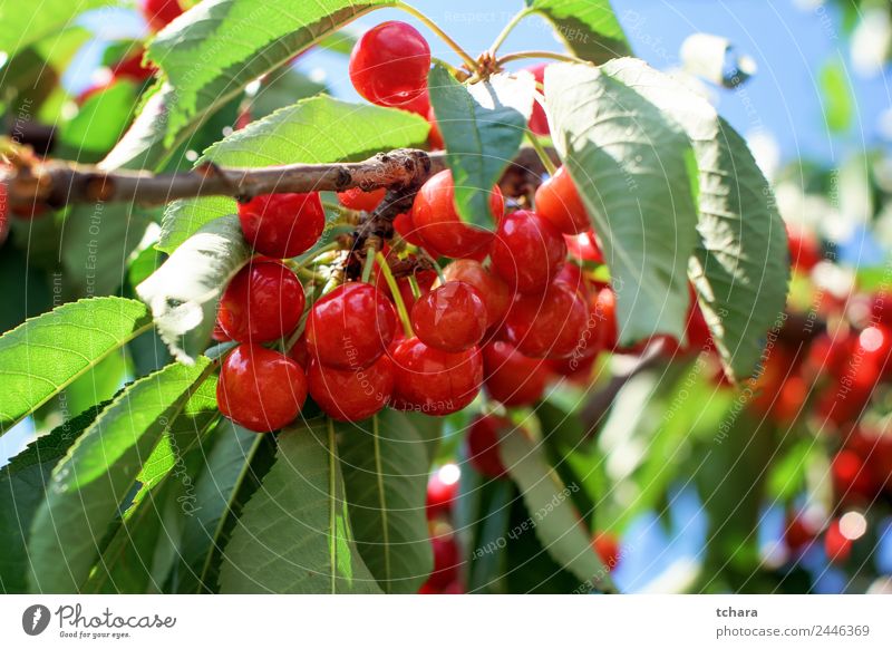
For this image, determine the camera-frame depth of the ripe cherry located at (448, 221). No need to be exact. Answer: 12in
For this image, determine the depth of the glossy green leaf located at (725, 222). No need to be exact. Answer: 12in
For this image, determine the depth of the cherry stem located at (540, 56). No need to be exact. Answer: 14in
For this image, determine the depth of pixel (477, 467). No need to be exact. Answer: 19in
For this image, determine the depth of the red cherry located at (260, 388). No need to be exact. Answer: 12in
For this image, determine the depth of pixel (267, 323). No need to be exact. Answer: 12in
